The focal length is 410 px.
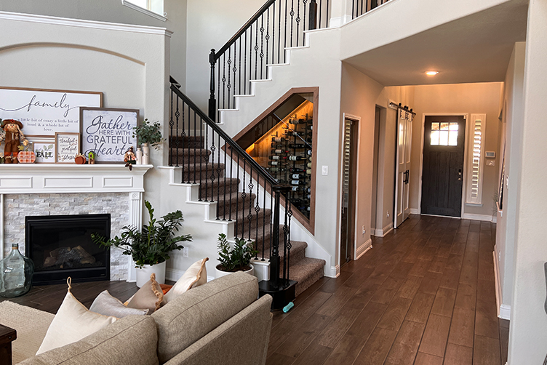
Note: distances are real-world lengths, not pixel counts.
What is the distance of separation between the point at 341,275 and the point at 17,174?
12.1ft

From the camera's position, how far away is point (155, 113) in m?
4.59

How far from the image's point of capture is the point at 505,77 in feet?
16.8

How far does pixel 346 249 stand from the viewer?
18.4ft

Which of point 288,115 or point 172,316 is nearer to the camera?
point 172,316

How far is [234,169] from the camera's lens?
5695mm

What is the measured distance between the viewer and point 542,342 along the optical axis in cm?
258

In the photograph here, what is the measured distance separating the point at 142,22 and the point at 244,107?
230 cm

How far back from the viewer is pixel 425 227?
26.2ft

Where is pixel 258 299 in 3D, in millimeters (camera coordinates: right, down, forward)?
(-83, 654, 2297)

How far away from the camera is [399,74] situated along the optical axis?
5.43m

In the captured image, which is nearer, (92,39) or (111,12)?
(92,39)

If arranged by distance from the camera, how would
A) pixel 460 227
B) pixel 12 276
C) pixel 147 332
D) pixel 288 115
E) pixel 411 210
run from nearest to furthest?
pixel 147 332 → pixel 12 276 → pixel 288 115 → pixel 460 227 → pixel 411 210

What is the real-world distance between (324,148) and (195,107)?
1595mm

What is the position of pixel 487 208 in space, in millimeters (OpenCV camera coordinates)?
(4581, 552, 8820)

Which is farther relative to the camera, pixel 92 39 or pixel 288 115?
pixel 288 115

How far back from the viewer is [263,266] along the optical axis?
4.21m

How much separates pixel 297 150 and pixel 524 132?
2998mm

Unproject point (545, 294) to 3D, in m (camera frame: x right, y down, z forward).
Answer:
(1.69, 0.70, 2.57)

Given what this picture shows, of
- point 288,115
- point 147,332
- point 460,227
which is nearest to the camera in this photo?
point 147,332

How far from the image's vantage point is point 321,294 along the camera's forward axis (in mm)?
4383

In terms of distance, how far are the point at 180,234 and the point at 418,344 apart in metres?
2.67

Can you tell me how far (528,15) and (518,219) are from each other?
4.24 feet
